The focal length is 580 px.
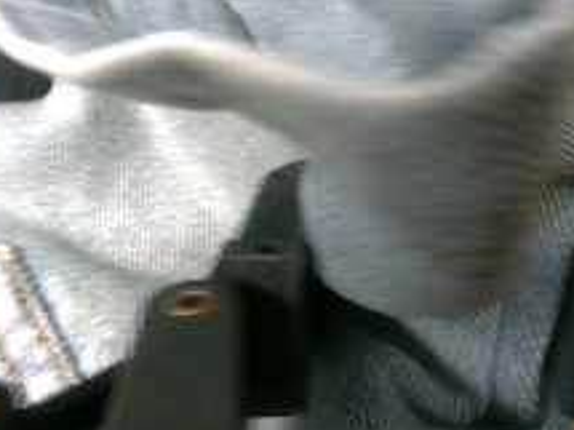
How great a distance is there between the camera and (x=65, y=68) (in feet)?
0.310

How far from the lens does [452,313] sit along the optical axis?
7.6 cm

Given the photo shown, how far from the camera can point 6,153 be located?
12.5 centimetres

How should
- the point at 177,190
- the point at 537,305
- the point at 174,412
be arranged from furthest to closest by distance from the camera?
1. the point at 177,190
2. the point at 537,305
3. the point at 174,412

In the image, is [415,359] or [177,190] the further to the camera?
[177,190]

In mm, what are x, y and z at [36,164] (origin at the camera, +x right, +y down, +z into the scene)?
(-50, -10, 123)

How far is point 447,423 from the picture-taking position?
0.264ft

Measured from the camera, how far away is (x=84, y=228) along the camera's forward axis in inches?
4.59

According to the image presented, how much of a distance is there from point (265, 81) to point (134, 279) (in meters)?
0.047

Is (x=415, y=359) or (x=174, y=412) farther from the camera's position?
(x=415, y=359)

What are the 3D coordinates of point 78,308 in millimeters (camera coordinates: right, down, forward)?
(-37, 17, 111)

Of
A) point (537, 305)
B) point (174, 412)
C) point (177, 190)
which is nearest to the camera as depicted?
point (174, 412)

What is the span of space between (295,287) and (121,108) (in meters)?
0.066

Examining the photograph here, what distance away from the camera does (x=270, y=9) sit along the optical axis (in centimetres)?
9.5

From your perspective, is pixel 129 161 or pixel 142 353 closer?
pixel 142 353

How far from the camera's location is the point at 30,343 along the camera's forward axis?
0.113 metres

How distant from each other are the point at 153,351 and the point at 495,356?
0.150ft

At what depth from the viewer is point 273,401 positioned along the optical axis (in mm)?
78

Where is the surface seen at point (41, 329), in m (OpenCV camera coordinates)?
(-0.044, 0.021, 0.112)

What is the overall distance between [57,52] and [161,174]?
0.094 ft

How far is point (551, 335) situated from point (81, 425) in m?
0.059

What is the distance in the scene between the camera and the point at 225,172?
106 millimetres

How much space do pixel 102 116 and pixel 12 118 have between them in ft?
0.070
